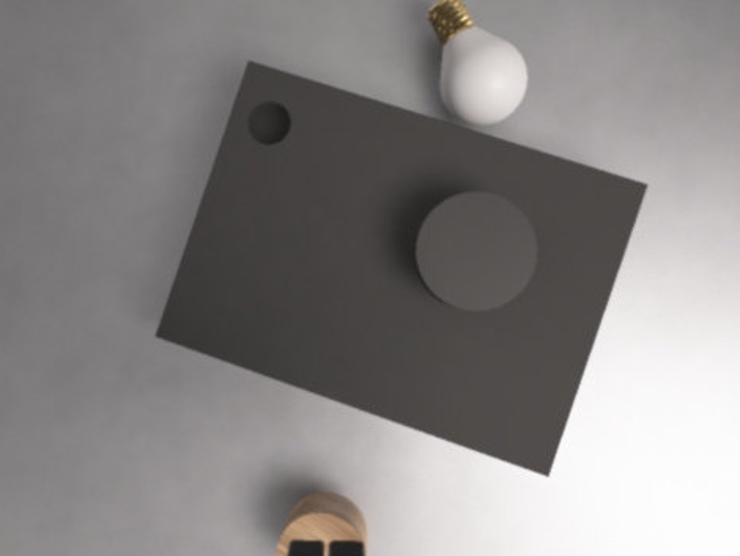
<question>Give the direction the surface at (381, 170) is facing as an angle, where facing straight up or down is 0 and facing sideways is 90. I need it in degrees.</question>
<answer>0</answer>
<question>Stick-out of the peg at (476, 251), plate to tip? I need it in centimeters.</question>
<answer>1.6</answer>
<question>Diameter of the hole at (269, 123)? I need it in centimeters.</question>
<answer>1.6</answer>
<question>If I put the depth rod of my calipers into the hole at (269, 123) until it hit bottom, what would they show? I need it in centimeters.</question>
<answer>1.2</answer>
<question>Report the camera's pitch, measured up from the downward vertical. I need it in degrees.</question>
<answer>2</answer>
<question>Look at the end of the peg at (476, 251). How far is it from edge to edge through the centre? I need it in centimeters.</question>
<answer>3.8</answer>
